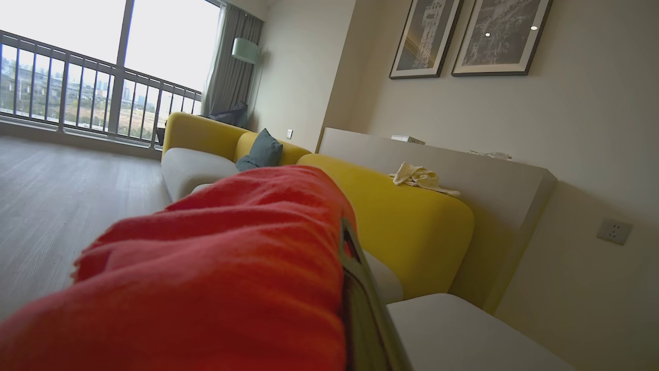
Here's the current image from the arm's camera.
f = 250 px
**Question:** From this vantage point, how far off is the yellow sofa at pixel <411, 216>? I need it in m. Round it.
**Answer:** 1.0 meters

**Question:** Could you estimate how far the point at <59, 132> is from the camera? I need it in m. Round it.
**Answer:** 2.5 meters

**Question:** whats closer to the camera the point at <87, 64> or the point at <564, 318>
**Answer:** The point at <564, 318>

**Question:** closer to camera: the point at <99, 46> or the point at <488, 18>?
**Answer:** The point at <488, 18>

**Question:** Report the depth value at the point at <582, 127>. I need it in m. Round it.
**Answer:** 1.0 meters

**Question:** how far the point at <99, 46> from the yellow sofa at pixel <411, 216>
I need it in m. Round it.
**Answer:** 3.5 meters

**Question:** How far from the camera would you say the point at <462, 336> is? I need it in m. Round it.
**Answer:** 0.6 meters

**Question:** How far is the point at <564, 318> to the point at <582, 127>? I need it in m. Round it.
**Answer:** 0.8 meters

